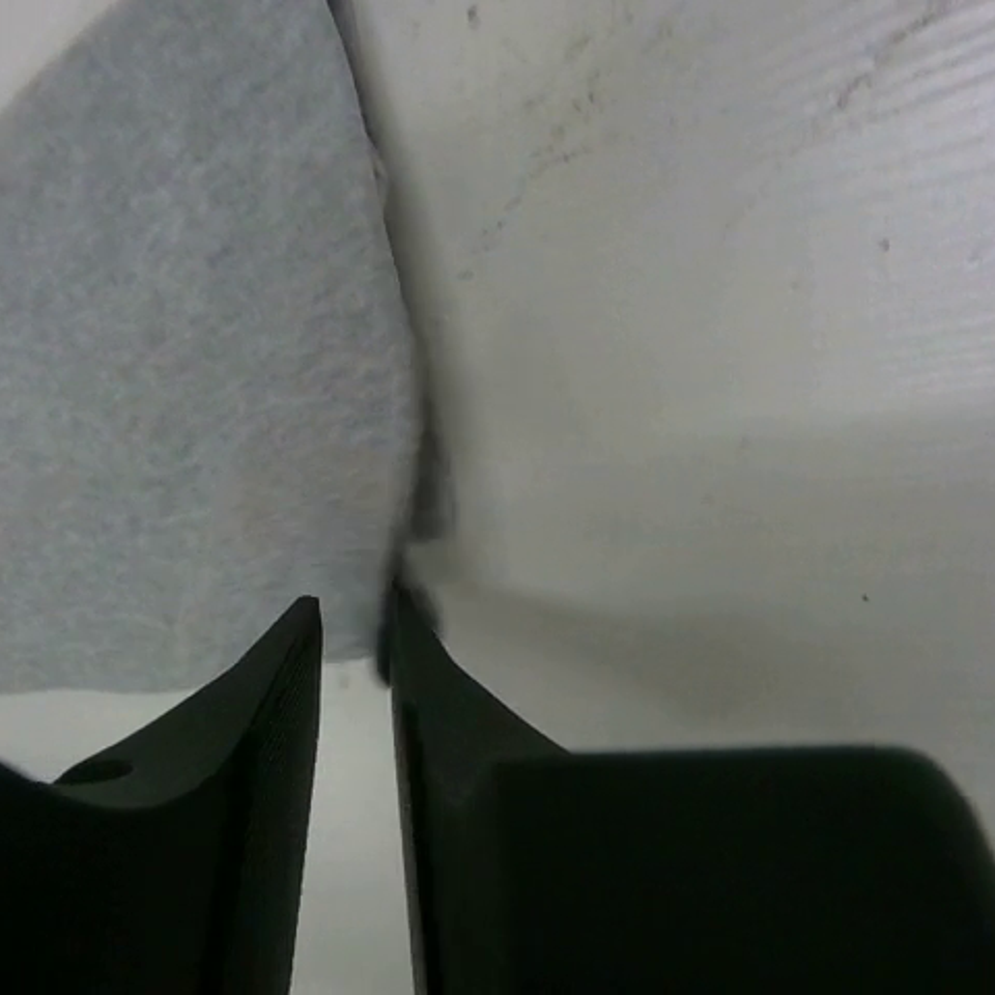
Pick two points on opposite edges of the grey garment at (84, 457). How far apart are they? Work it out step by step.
Physical size ≈ 17.7 cm
Edge pixels: (18, 100), (128, 689)
Size in the image = √((128 − 18)² + (689 − 100)²) = 599 px
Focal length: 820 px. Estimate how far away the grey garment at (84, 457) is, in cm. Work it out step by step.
Distance from the camera = focal length × physical size / size in the image = 820 × 17.7 / 599 = 24.2 cm
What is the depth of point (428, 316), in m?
0.177
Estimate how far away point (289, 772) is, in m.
0.098
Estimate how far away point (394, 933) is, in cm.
22.4
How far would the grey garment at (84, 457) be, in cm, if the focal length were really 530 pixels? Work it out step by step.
Distance from the camera = focal length × physical size / size in the image = 530 × 17.7 / 599 = 15.7 cm
